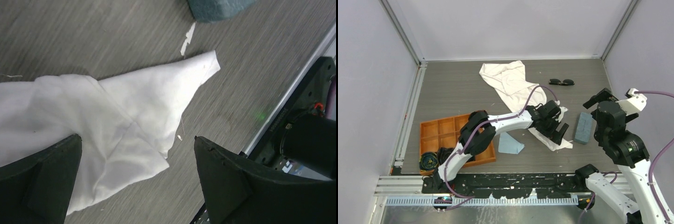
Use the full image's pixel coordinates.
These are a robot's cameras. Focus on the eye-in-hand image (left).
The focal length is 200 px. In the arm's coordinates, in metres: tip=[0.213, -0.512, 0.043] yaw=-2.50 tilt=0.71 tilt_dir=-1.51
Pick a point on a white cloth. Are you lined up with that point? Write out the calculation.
White cloth: pixel (96, 126)
Where the gripper would land if lowered straight down: (129, 130)
Error right in the image ≈ -0.026 m
Error up in the image ≈ 0.008 m
Image right, in the arm's axes = (cos(yaw), sin(yaw)) = (cos(-2.50), sin(-2.50)) = (-0.801, -0.598)
Image up, in the arm's axes = (-sin(yaw), cos(yaw)) = (0.598, -0.801)
Move = error right × image right + error up × image up = -0.026 × (-0.801, -0.598) + 0.008 × (0.598, -0.801) = (0.026, 0.009) m
Target = tip + move = (0.213, -0.512) + (0.026, 0.009) = (0.239, -0.503) m
Distance to move = √(0.026² + 0.009²) = 0.028 m
Lined up (within 0.02 m)? 0.028 ≥ 0.02, so no
